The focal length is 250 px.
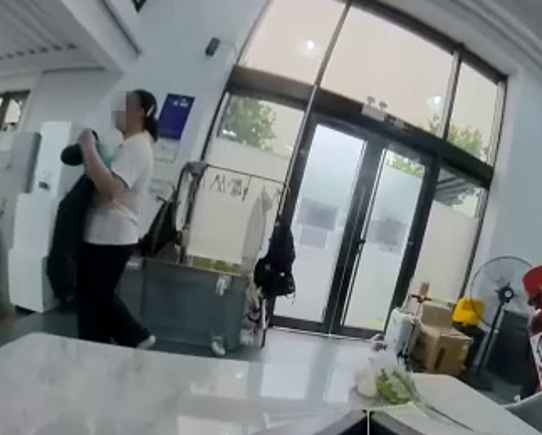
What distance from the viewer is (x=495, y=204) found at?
2463 mm

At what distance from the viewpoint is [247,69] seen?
111.81 inches

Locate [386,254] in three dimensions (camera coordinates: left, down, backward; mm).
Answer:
(-1304, 388, -2692)

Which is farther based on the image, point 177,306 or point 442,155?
point 442,155

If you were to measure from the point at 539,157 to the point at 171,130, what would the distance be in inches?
180.66

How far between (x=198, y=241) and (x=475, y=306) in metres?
3.204

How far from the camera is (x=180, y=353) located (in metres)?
1.821

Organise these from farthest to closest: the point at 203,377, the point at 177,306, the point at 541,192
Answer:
the point at 541,192 > the point at 177,306 > the point at 203,377

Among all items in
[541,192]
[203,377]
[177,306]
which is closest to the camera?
[203,377]

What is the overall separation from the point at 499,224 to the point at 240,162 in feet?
10.409

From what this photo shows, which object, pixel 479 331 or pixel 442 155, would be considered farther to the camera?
pixel 442 155

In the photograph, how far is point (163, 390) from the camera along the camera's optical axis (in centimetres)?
38.7

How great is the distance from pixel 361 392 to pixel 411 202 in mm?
2801

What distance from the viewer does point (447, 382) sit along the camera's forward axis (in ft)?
1.604

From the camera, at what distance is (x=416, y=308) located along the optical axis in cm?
219.5

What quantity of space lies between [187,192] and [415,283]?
2655mm

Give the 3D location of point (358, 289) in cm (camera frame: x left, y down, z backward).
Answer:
(-95.9, 80.1, -267.6)

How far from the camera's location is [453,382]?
490mm

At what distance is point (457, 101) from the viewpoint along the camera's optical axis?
2836 millimetres

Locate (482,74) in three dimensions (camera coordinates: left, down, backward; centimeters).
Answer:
(-282.9, -239.8, -286.8)

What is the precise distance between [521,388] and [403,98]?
381.3 cm

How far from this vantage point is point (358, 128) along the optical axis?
2815mm
